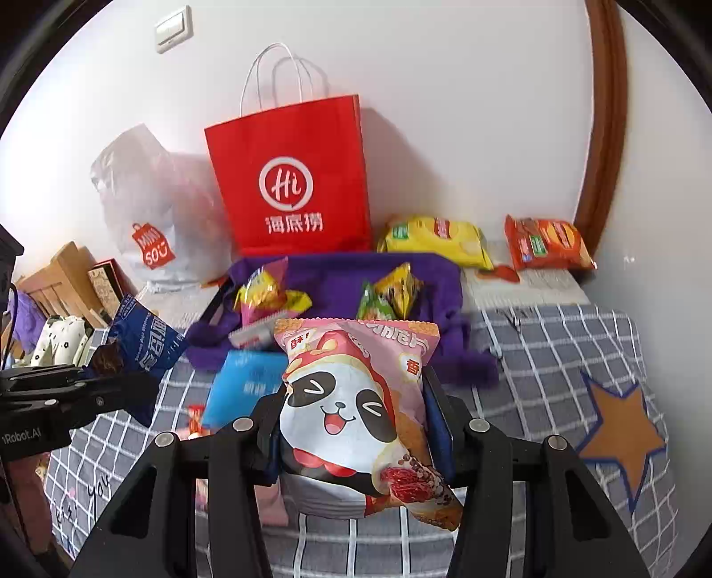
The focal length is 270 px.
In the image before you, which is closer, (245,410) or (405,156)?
(245,410)

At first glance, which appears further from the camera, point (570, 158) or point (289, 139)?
point (570, 158)

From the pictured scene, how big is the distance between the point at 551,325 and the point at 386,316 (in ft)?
0.771

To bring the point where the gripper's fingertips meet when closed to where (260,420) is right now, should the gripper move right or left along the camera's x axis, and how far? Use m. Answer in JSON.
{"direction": "left", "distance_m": 0.033}

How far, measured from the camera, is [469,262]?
0.414m

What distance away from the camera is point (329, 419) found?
2.77 inches

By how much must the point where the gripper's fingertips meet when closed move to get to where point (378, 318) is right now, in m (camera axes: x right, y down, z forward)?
(0.018, -0.019, 0.180)

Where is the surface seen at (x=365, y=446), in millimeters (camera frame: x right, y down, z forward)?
(1, 38, 65)

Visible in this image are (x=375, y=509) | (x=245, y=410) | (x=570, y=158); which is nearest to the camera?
(x=375, y=509)

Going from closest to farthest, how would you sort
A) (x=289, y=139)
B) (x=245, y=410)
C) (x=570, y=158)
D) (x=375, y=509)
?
(x=375, y=509), (x=245, y=410), (x=289, y=139), (x=570, y=158)

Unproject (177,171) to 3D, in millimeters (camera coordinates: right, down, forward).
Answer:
(-312, -221, 346)

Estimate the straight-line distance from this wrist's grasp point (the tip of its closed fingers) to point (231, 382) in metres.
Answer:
0.161

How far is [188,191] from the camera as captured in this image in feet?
1.213

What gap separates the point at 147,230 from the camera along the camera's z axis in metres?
0.354

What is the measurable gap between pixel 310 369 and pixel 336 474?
3.3 centimetres

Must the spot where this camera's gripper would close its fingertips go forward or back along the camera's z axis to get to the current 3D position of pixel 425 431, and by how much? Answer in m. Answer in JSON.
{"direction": "back", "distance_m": 0.044}

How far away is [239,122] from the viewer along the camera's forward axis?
0.958ft

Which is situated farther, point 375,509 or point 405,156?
point 405,156

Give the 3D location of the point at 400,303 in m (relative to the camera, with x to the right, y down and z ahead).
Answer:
(0.047, 0.002, 0.332)

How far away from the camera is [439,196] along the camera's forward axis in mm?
465

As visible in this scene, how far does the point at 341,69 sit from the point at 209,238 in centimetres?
36.2

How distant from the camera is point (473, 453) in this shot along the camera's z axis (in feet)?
0.210

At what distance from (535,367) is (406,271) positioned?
0.647ft

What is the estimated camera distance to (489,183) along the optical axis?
0.436 m

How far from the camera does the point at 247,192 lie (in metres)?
0.369

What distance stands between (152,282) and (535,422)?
0.666 metres

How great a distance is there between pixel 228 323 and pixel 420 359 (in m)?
0.330
